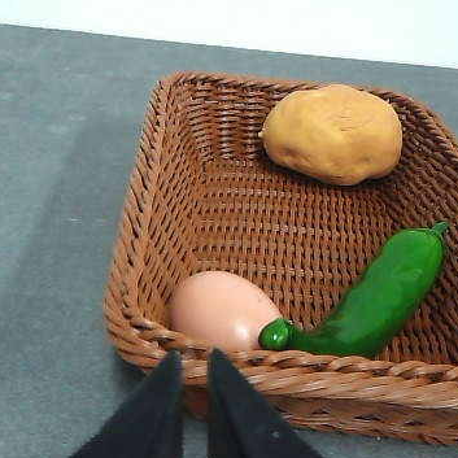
gripper opening for the matte orange fruit (cm): 9.1
the egg vs the wicker basket nearer: egg
proximity winner the matte orange fruit vs the green pepper: green pepper
